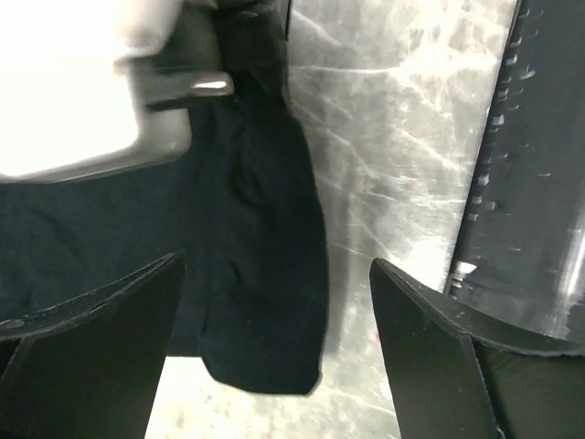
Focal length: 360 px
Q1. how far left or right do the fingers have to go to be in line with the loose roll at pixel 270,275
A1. 0.008 m left

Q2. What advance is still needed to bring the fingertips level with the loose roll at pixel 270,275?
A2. 0.039 m

